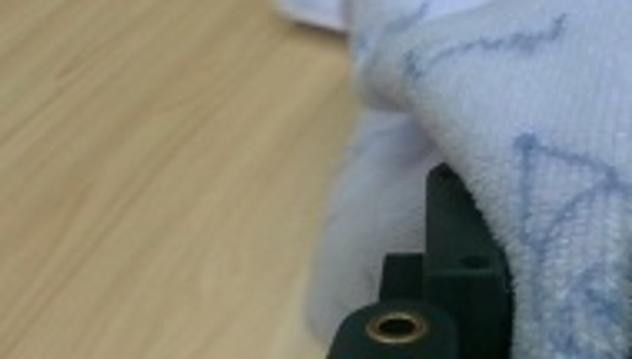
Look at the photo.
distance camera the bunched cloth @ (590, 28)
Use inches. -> The bunched cloth @ (590, 28) sits about 4.5 in away.
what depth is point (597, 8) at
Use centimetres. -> It's 11.8 cm away.
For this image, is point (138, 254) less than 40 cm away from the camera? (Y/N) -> Y
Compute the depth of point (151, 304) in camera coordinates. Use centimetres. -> Looks like 27.6 cm.
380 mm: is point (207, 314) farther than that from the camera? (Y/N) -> N
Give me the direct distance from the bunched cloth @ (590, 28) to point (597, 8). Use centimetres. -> I get 0.6 cm.
